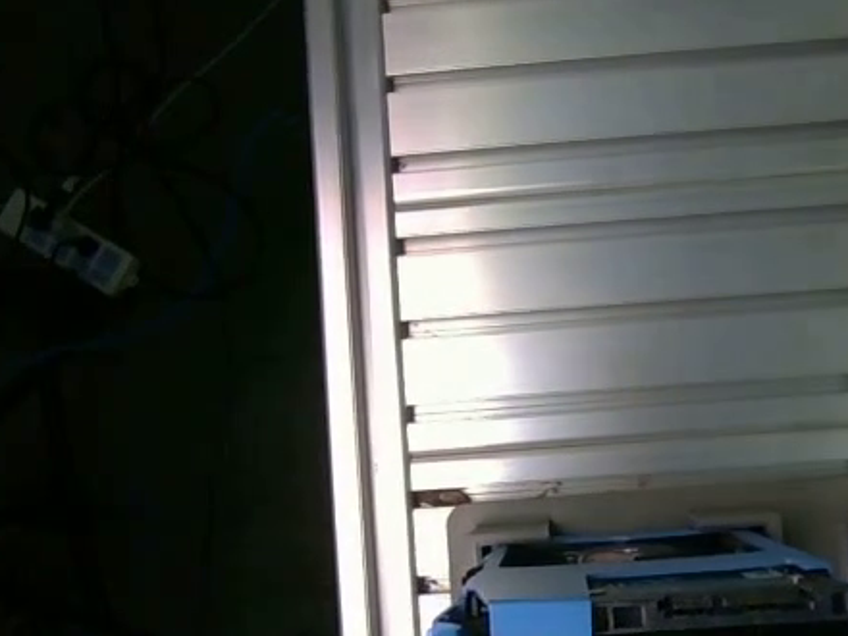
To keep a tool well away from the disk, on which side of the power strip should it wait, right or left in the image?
Left

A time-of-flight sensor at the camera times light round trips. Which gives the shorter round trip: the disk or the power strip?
The disk

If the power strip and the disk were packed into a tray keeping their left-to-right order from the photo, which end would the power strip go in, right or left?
Left

